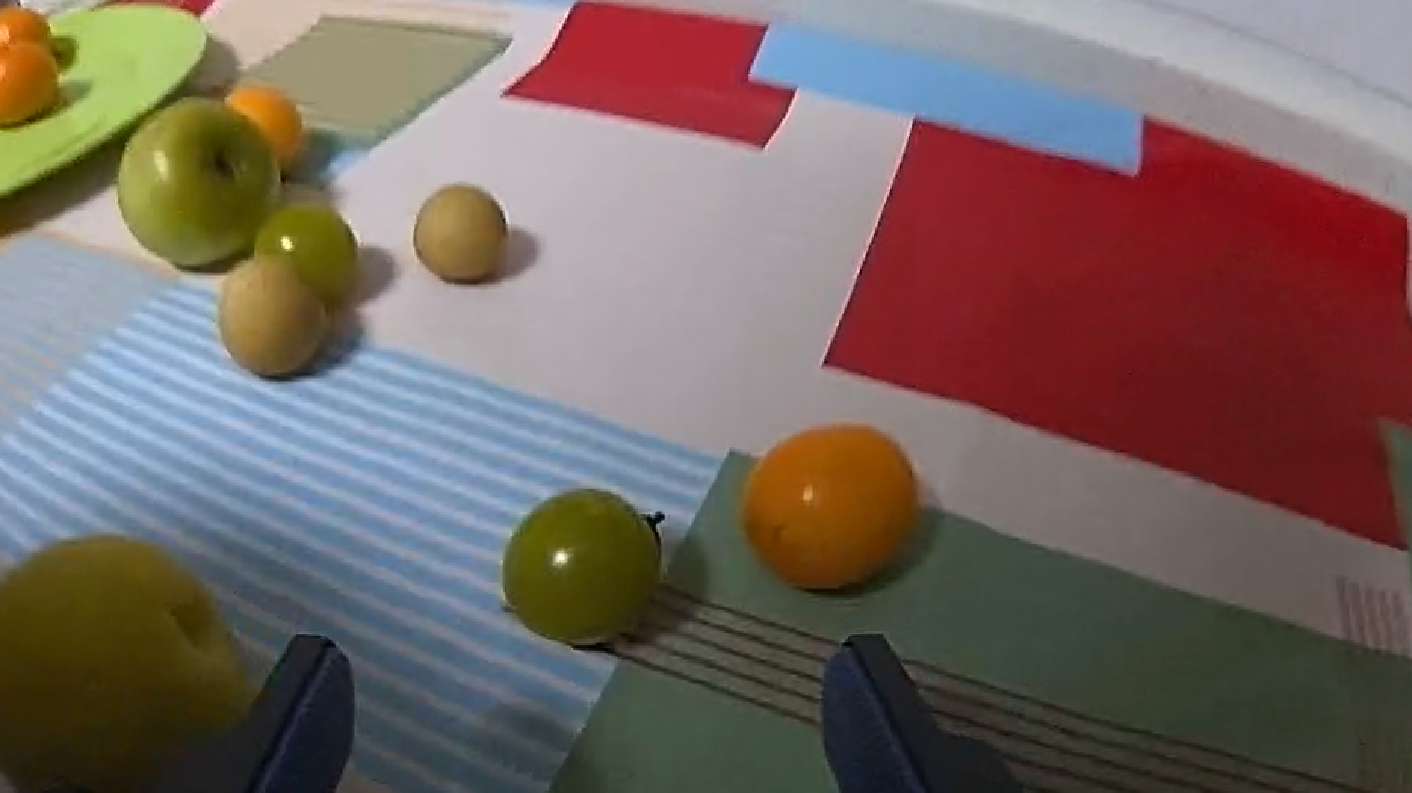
In this photo, which way should my eyes move to go from the small green fruit at pixel [582, 565] to the orange at pixel [832, 505], left or right?
A) right
B) left
A) right
If the small green fruit at pixel [582, 565] were pulled directly toward the orange at pixel [832, 505], would it move to the right or left in the image?
A) left
B) right
B) right
